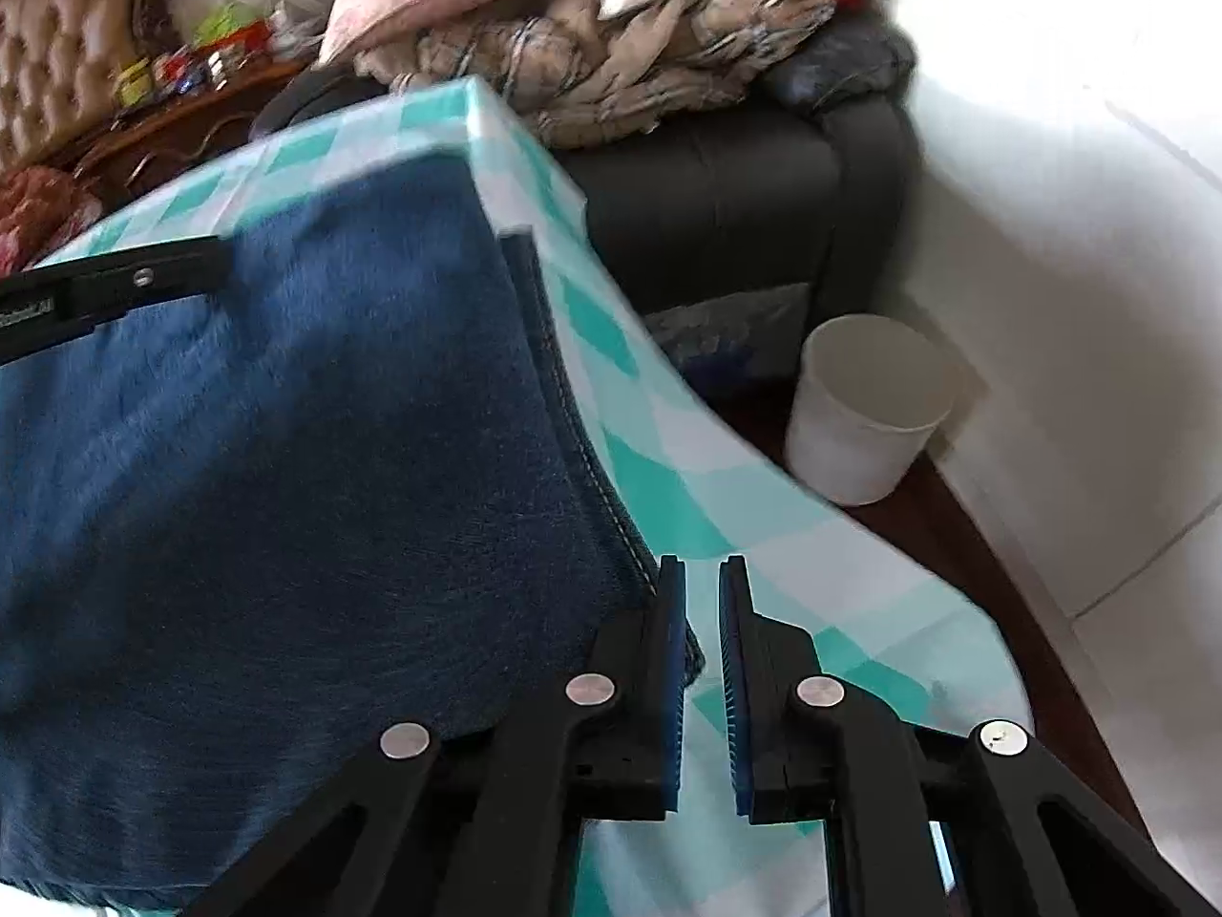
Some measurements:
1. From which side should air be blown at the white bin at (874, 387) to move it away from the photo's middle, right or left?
Left
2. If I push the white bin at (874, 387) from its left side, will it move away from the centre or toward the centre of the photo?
Away from the centre
